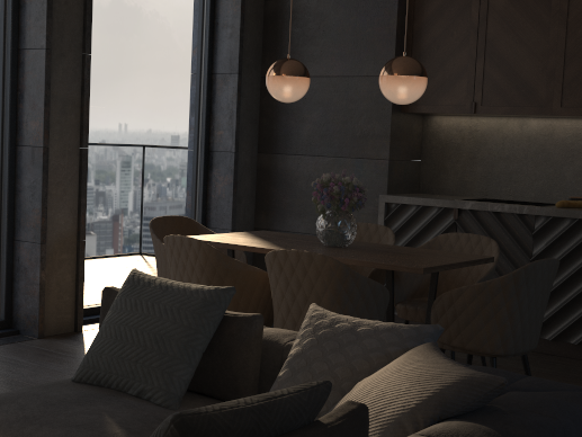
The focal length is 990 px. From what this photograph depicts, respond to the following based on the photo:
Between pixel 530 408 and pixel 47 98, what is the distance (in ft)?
13.5

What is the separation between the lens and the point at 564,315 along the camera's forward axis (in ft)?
21.2

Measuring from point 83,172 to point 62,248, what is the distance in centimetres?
51

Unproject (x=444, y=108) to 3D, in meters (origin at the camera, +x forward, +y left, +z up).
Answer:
(7.14, -1.09, 0.78)

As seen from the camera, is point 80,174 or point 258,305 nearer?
point 258,305

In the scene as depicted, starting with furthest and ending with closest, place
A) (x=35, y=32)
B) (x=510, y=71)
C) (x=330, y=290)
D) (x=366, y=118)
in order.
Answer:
(x=366, y=118) > (x=510, y=71) > (x=35, y=32) > (x=330, y=290)

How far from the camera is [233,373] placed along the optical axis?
3.53m

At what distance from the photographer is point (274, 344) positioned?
3606 mm

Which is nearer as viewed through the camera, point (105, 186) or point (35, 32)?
point (35, 32)

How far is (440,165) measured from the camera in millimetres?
7554

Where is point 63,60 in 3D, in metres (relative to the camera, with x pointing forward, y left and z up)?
(6.19, 1.43, 0.99)

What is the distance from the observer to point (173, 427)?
6.12 feet

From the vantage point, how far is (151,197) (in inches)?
289

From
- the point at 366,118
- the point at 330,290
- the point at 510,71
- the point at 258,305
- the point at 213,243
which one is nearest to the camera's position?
the point at 330,290

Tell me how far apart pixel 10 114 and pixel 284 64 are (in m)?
1.95

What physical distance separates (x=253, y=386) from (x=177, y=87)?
14.2ft

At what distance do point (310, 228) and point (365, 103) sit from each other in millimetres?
1054

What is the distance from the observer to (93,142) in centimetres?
683

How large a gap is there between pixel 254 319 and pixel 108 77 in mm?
3807

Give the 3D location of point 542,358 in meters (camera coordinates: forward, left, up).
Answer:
(6.41, -1.60, -0.89)

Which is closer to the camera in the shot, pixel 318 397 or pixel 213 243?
pixel 318 397

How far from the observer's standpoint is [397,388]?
284 cm

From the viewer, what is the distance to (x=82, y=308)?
646cm
